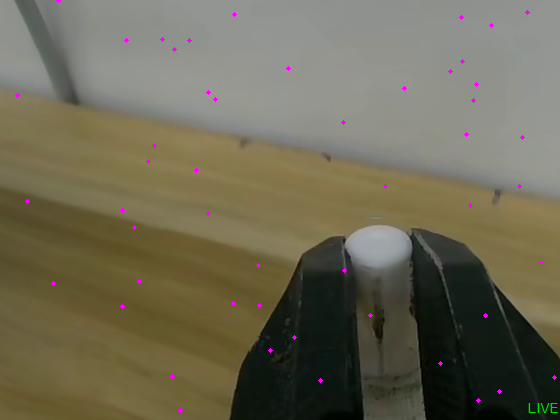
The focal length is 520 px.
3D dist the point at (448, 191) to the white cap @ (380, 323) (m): 0.140
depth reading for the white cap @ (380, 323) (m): 0.096
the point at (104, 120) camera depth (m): 0.279
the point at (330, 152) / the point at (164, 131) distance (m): 0.084
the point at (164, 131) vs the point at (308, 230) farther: point at (164, 131)
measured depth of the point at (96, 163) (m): 0.257
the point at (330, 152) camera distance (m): 0.252
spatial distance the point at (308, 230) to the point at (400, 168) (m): 0.057
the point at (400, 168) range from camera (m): 0.239
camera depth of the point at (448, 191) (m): 0.222
